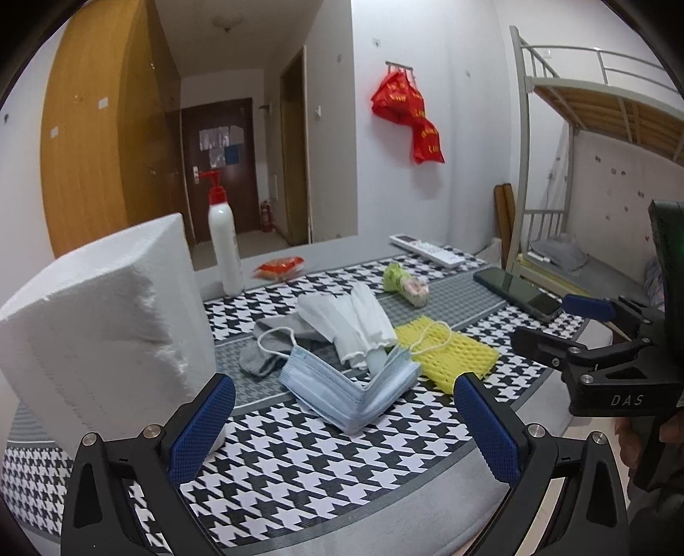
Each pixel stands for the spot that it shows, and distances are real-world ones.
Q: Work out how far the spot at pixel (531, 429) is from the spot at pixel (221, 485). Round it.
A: approximately 20 cm
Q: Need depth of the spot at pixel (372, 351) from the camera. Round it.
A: approximately 26 cm
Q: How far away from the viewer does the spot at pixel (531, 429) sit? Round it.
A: approximately 6 cm
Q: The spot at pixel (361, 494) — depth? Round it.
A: approximately 15 cm
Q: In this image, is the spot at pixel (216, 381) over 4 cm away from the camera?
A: yes
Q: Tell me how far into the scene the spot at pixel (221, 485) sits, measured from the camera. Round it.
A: approximately 15 cm
